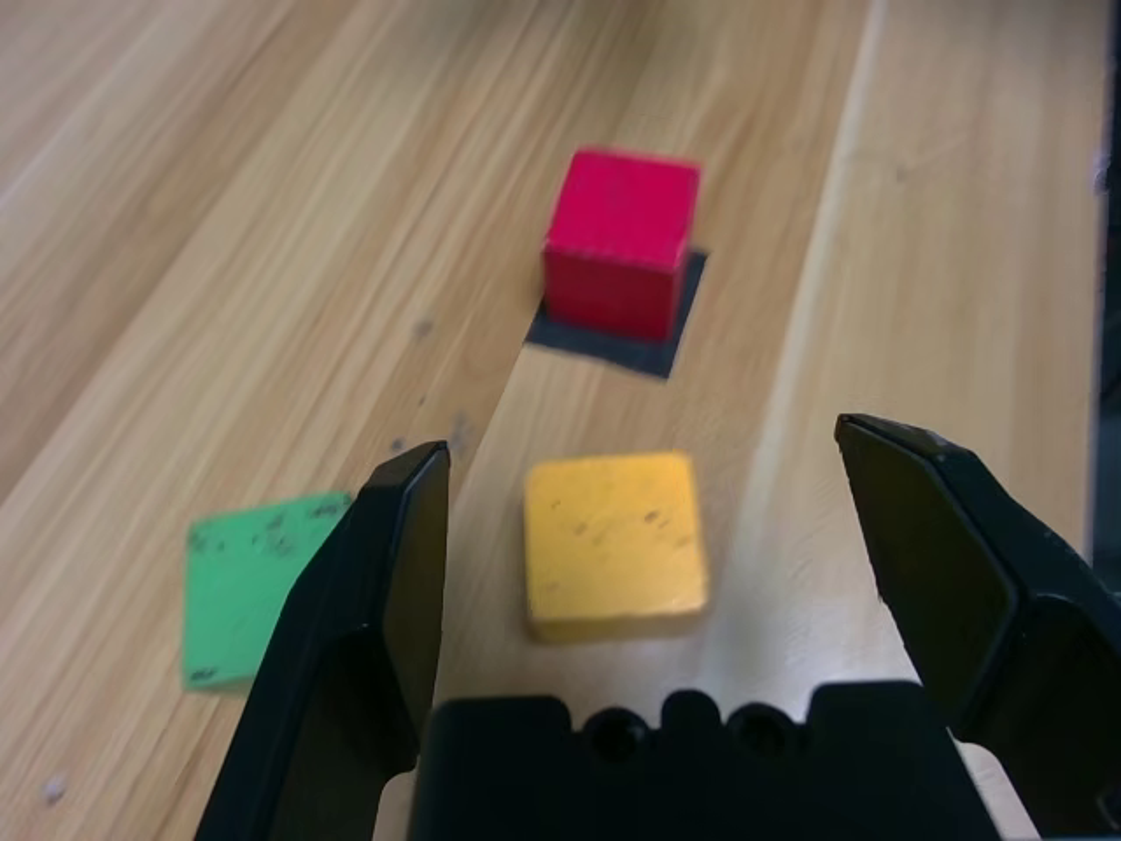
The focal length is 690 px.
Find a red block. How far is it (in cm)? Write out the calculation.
Position in the image: (617, 244)
Edge pixels: (603, 330), (632, 157)
Size in the image = √((632 - 603)² + (330 - 157)²) = 175 px
True size ≈ 5.2 cm
Distance = focal length · true size / size in the image = 690 · 5.2 / 175 = 20.5 cm
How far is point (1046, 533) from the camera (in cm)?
8.0
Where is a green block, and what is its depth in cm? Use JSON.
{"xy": [247, 556], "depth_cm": 16.2}
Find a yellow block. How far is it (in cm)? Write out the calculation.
Position in the image: (617, 568)
Edge pixels: (525, 554), (702, 539)
Size in the image = √((702 - 525)² + (554 - 539)²) = 178 px
True size ≈ 4.2 cm
Distance = focal length · true size / size in the image = 690 · 4.2 / 178 = 16.3 cm
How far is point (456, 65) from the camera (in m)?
0.286
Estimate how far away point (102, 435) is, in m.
0.224
